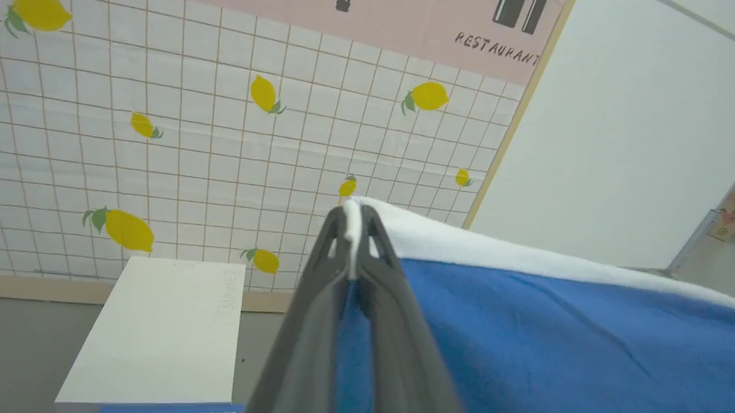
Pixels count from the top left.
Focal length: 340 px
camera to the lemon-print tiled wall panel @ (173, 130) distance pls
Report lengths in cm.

50.9cm

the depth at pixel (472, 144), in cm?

66.8cm

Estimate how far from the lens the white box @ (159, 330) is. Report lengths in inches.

20.0in

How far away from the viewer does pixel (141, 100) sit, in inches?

18.6in

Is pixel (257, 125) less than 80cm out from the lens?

Yes

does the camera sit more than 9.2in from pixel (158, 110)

Yes

